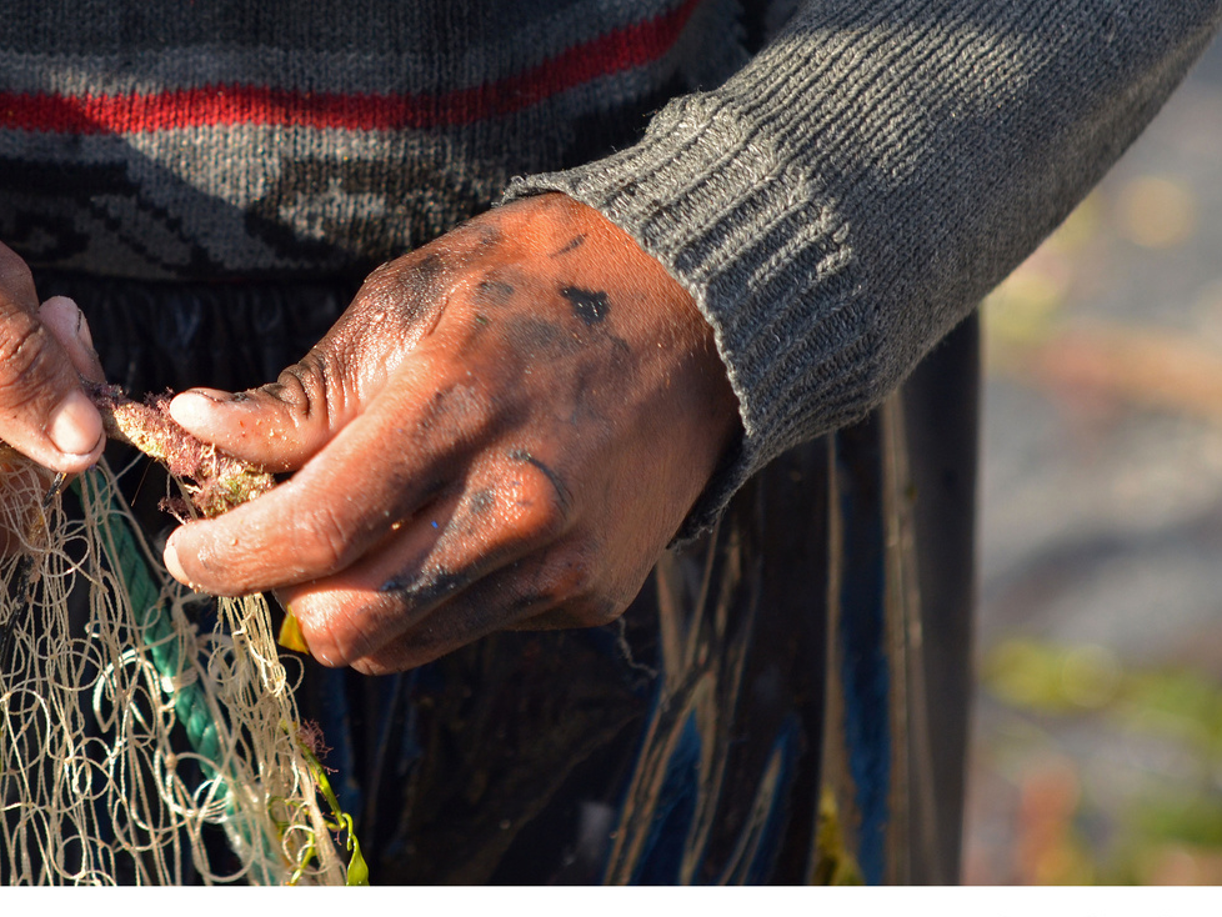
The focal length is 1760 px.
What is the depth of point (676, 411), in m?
0.419
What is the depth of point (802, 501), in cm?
55.1
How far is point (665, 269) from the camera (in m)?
0.417
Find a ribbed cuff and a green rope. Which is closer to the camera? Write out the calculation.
Ribbed cuff: at (742, 276), depth ≈ 41.6 cm
Green rope: at (168, 654), depth ≈ 49.1 cm
Comparison: 41.6 < 49.1
Closer: ribbed cuff
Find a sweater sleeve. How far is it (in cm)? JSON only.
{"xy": [950, 60], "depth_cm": 45.2}
